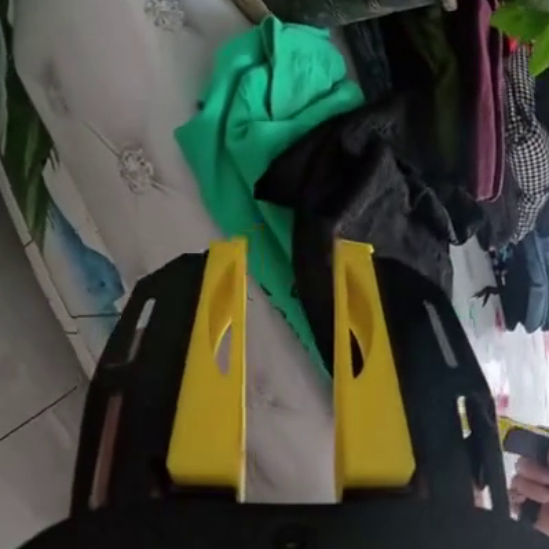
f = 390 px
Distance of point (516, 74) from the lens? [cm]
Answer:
55.6 cm
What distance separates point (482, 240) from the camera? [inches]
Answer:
30.3 in
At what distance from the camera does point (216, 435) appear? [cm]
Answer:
6.9 cm
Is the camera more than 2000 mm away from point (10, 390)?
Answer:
No
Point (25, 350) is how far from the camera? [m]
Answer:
0.772 m
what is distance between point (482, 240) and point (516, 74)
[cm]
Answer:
35.8 cm
